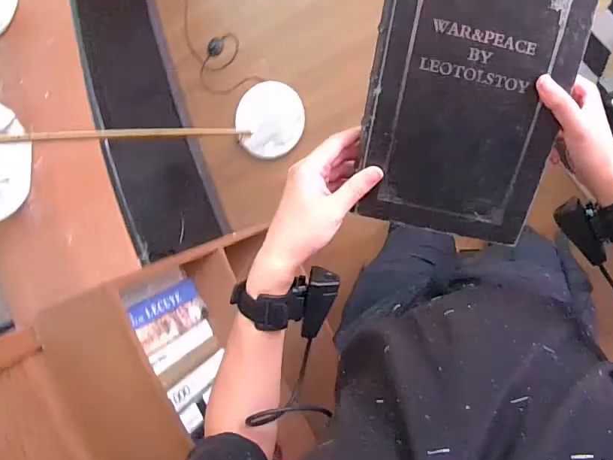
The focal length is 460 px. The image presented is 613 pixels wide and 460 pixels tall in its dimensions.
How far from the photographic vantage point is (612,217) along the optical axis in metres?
0.343

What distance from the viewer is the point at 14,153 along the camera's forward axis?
4.059 ft

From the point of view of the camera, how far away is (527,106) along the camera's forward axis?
0.343m

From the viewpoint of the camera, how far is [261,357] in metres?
0.436

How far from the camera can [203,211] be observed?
1.511m

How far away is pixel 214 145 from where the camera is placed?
1.612 meters

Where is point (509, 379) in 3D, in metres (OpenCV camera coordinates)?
(0.136, 0.108, 0.288)

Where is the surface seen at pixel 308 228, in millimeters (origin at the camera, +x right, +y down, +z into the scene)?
(2, -1, 405)

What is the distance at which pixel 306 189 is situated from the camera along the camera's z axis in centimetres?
40.3

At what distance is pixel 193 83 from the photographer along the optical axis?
1.599m

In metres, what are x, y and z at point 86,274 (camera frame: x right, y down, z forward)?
(-0.668, 0.149, 1.282)

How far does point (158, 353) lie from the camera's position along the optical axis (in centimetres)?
81.4
